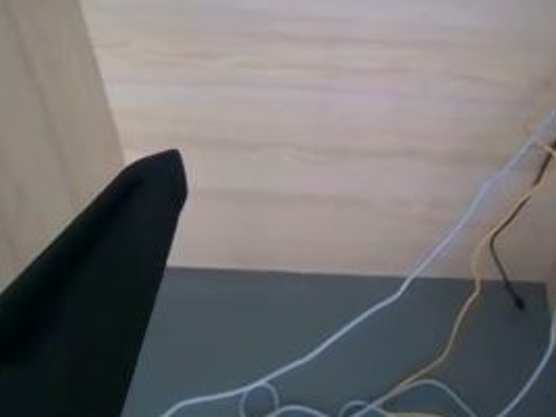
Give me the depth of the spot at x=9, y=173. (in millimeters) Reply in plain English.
The z-distance from the camera to the spot at x=9, y=173 is 877 mm.
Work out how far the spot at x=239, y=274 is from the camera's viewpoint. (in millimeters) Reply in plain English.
In camera coordinates, the spot at x=239, y=274 has a depth of 1381 mm.
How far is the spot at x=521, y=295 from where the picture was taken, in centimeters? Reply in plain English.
Seen from the camera, the spot at x=521, y=295 lies at a depth of 129.1 cm.
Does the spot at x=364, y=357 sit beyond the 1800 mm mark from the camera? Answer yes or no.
no
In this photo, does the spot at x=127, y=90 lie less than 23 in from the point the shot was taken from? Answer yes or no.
no
